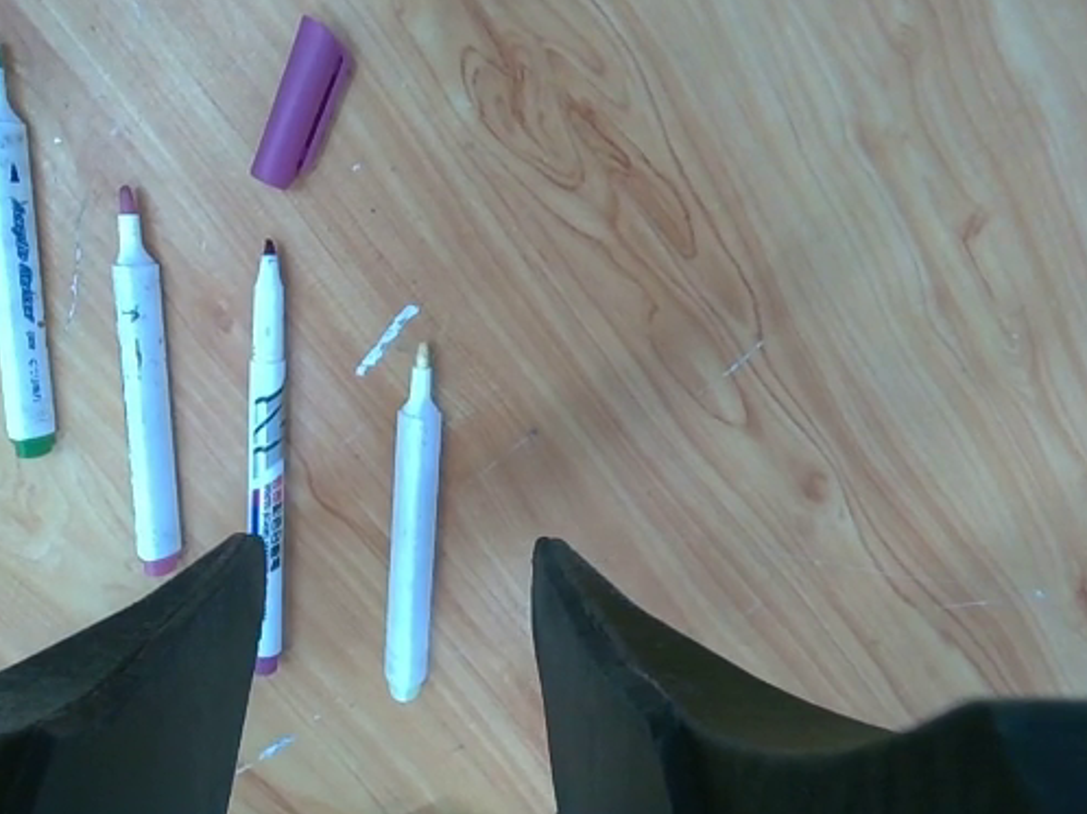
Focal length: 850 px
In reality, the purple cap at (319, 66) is 1.6 centimeters wide.
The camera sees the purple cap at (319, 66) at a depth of 21.5 centimeters.
